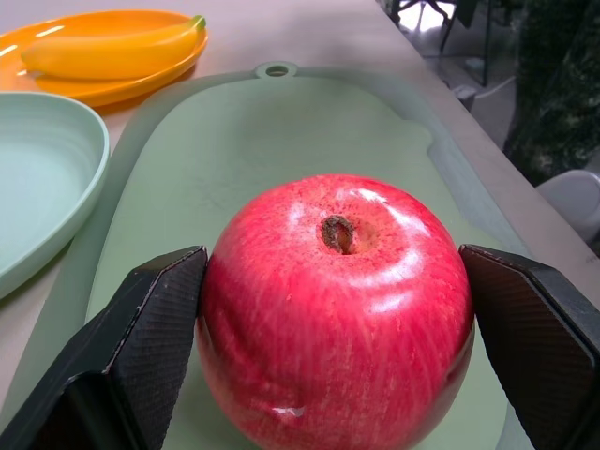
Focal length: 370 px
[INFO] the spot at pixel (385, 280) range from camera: 7.6 cm
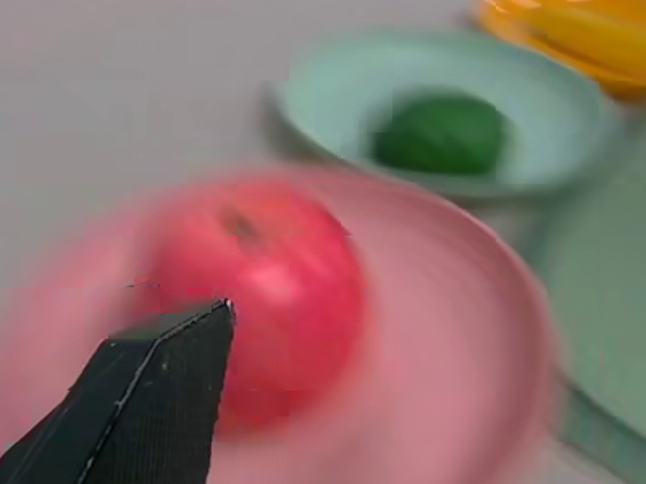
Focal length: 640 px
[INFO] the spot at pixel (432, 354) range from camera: 22.7 cm
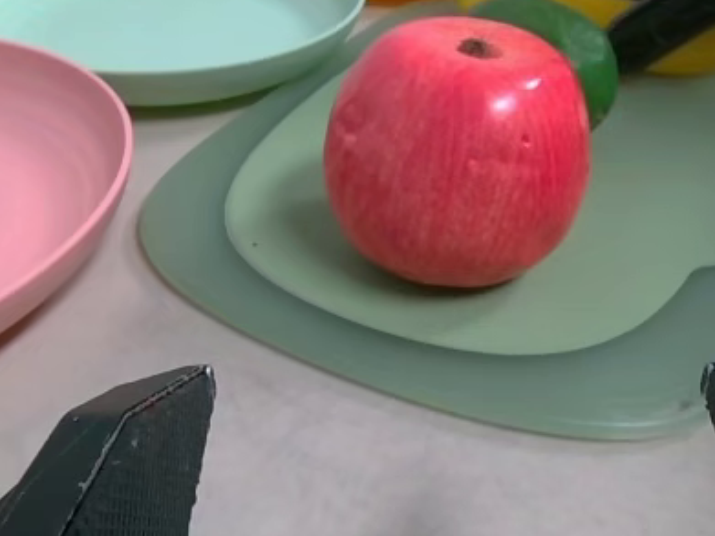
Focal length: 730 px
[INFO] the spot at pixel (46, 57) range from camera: 27.1 cm
